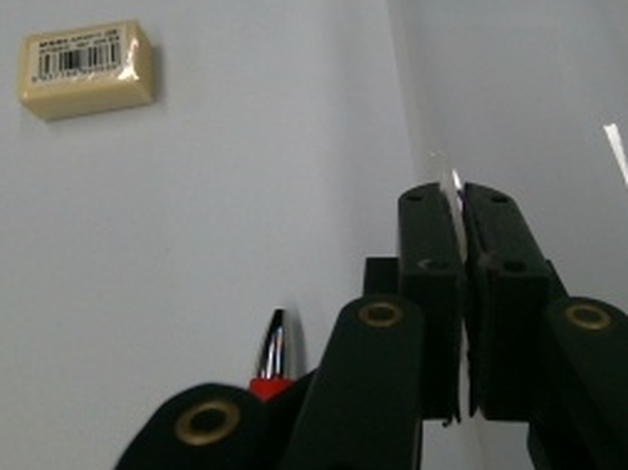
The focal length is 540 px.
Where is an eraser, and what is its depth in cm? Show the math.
Position in the image: (87, 68)
Edges: (78, 30), (91, 113)
Apparent size = √((91 - 78)² + (113 - 30)²) = 84 px
Real size ≈ 2.4 cm
Distance from the camera = focal length · real size / apparent size = 540 · 2.4 / 84 = 15.4 cm
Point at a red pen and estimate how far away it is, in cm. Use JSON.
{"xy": [280, 335], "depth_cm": 13.2}
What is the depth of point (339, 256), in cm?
14.2
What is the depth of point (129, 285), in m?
0.14
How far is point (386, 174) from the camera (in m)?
0.15
